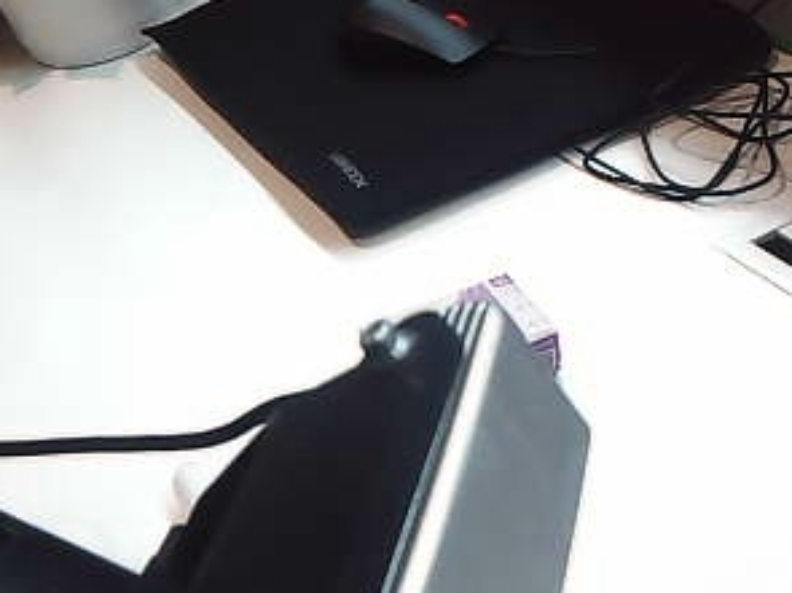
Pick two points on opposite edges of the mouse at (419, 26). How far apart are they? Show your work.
True size ≈ 9.4 cm
Edges: (348, 16), (494, 38)
Size in the image = √((494 − 348)² + (38 − 16)²) = 148 px
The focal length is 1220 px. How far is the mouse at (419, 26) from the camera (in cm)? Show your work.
Depth = focal length × true size ÷ size in the image = 1220 × 9.4 ÷ 148 = 77.5 cm
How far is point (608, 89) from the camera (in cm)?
68.3
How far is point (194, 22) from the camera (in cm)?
87.6
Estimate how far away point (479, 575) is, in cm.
13.0
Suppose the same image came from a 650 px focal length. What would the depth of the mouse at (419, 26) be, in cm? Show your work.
Depth = focal length × true size ÷ size in the image = 650 × 9.4 ÷ 148 = 41.3 cm
